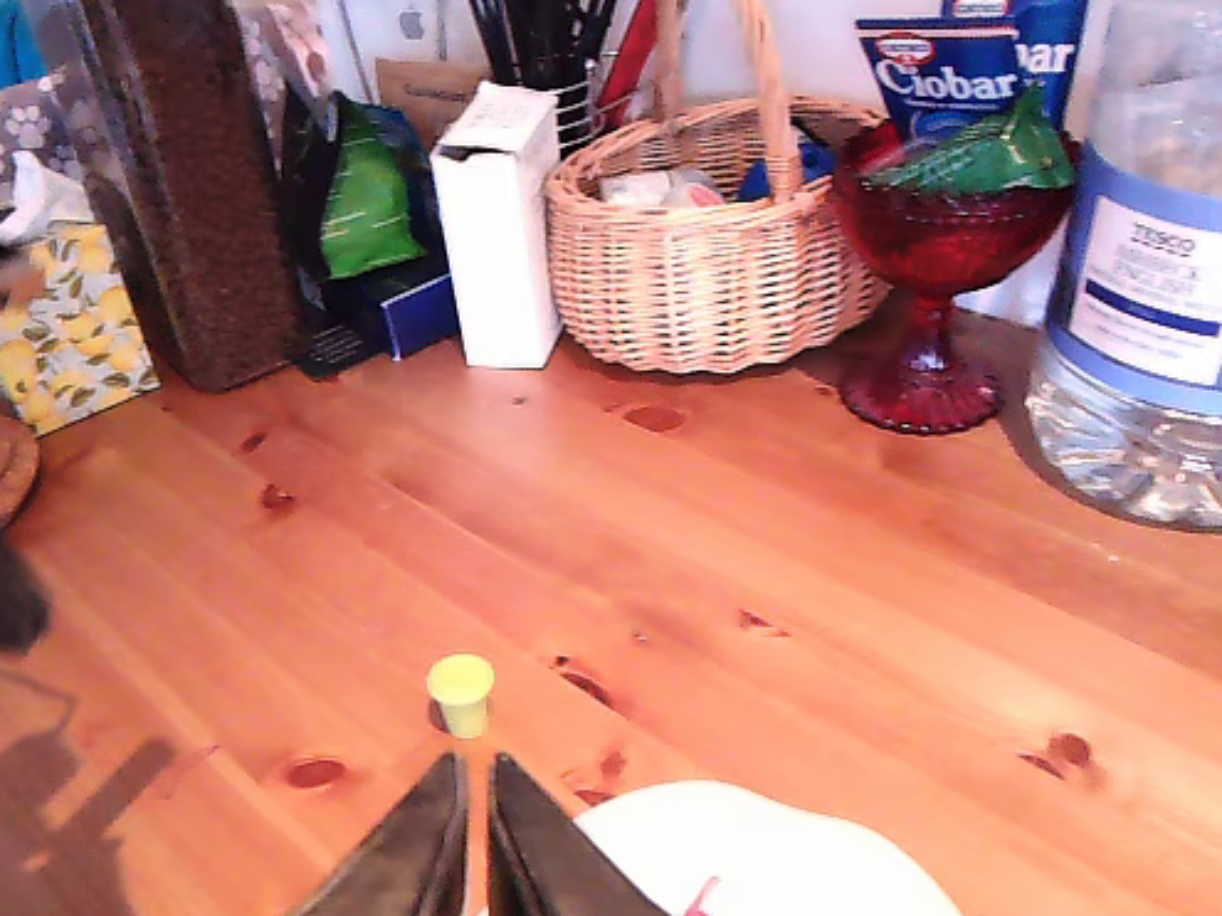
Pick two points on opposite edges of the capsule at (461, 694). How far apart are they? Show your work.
True size: about 3.8 cm
Endpoints: (461, 655), (461, 739)
Size in the image = 739 - 655 = 84 px
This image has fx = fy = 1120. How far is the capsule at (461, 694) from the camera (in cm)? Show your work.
Depth = focal length * true size / size in the image = 1120 * 3.8 / 84 = 50.7 cm
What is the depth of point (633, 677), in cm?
53.6
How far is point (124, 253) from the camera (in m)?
0.776
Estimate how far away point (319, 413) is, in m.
0.762
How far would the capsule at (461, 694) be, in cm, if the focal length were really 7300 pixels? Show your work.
Depth = focal length * true size / size in the image = 7300 * 3.8 / 84 = 330.2 cm
